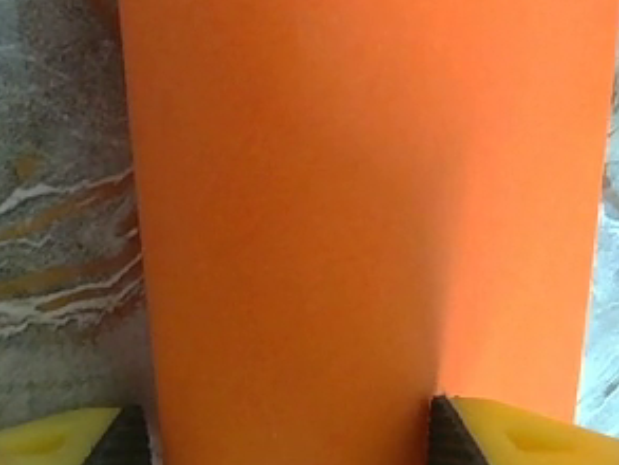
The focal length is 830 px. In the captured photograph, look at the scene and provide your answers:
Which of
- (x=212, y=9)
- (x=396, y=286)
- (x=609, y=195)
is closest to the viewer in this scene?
(x=212, y=9)

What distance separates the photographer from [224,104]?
7.2cm

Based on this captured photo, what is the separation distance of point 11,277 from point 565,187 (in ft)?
0.233

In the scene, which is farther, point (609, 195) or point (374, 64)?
point (609, 195)

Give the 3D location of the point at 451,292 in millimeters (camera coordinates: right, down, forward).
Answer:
(16, 7, 98)

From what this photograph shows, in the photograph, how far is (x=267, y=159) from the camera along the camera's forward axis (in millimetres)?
75

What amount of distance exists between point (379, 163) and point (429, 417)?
0.033m

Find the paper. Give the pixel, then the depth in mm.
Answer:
(366,45), 75 mm

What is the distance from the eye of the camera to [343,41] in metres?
0.073

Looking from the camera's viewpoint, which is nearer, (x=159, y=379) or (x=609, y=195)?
(x=159, y=379)

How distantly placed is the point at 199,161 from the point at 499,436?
38 millimetres

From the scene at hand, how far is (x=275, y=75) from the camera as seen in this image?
2.83 inches

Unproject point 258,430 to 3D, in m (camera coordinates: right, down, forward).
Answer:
(-0.005, 0.020, 0.089)

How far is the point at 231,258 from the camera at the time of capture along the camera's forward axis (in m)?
0.080

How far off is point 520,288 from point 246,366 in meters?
0.043

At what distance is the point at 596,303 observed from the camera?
152 millimetres

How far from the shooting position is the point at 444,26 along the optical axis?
81 millimetres

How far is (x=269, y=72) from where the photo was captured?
0.235ft
